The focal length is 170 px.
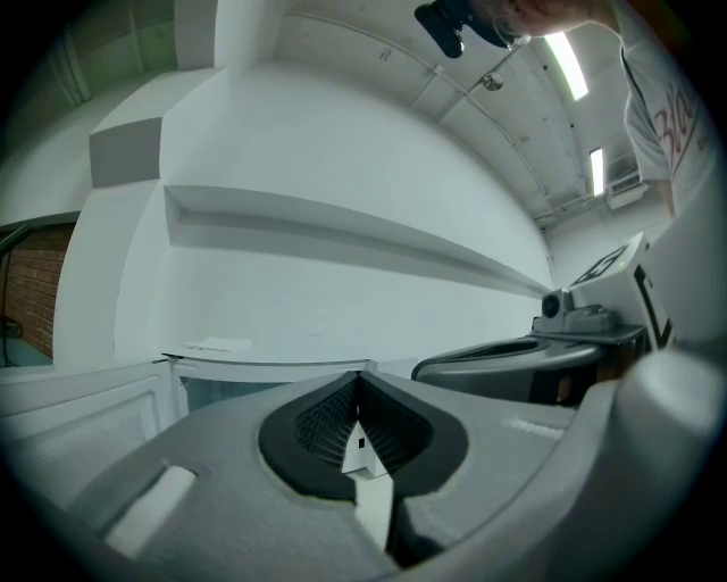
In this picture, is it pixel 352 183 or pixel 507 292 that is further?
pixel 507 292

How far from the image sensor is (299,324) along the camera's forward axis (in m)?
0.588

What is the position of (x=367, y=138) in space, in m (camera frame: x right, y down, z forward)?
(0.032, -0.808, 0.743)

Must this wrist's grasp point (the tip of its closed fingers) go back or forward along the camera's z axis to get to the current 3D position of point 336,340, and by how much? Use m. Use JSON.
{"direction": "forward", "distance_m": 0.527}

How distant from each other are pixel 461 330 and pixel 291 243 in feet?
3.413

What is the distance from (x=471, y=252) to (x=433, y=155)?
2.565 ft

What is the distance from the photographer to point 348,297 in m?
0.691

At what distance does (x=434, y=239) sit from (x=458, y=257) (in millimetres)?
337

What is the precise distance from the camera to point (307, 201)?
53.5 cm

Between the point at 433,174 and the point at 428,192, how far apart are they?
231mm

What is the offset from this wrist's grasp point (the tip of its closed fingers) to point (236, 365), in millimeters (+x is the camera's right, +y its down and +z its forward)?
(-198, 64, 106)

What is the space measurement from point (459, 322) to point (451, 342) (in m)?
0.147

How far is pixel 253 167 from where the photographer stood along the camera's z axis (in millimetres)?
461

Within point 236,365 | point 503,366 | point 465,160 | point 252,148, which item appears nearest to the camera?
point 503,366

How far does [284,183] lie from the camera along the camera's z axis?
1.633 feet

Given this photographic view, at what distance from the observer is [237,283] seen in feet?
1.724

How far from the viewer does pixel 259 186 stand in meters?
0.459

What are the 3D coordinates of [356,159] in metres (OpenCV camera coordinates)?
(-0.024, -0.580, 0.662)

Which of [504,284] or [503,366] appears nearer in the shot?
[503,366]

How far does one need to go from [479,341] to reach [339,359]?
1161 millimetres

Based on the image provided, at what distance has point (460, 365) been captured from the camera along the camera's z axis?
0.251ft

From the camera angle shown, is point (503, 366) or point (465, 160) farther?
point (465, 160)

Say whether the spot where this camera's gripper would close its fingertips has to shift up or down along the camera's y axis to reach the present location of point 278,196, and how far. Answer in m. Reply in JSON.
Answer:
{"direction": "up", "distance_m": 0.360}

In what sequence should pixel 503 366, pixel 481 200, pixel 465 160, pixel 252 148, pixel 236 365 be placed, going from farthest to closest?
pixel 465 160
pixel 481 200
pixel 252 148
pixel 236 365
pixel 503 366

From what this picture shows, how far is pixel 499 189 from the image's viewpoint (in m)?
1.644

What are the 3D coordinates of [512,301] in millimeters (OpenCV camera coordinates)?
(1533, 131, 1406)

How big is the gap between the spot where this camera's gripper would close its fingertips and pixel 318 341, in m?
0.540
